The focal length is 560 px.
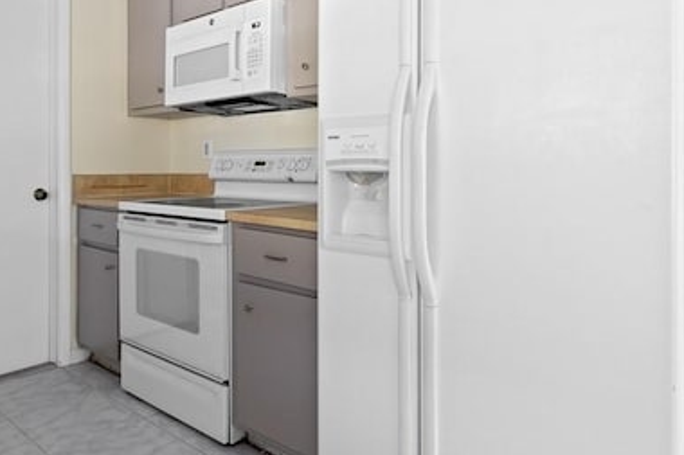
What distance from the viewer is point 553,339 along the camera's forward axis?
1272mm

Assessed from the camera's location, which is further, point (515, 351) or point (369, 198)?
point (369, 198)

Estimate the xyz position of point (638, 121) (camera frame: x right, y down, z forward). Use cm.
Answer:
(57, -21, 114)

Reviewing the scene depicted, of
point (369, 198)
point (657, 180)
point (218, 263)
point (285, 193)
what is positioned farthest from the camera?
point (285, 193)

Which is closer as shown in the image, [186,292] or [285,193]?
[186,292]

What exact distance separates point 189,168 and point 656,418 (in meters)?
2.74

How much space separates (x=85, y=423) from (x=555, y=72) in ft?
7.39

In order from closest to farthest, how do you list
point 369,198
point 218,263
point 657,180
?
1. point 657,180
2. point 369,198
3. point 218,263

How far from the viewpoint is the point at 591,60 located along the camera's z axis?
3.86ft

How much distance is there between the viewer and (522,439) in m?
1.33

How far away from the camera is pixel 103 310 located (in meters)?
2.83

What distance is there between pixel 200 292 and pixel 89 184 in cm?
128

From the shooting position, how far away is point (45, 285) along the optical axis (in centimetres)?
294

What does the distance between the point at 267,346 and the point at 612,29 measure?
1458 mm

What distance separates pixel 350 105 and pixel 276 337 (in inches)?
35.6

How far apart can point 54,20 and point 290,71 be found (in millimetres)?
1497

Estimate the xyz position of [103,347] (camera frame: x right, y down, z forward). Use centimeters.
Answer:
(-125, 63, 286)

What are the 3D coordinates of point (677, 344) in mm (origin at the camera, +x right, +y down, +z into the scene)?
(622, 213, 1148)

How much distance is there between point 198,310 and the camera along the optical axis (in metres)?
2.25

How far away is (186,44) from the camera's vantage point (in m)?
2.60

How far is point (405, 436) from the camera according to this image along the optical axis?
59.1 inches

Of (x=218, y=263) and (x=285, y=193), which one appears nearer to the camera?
(x=218, y=263)

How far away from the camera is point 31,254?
113 inches
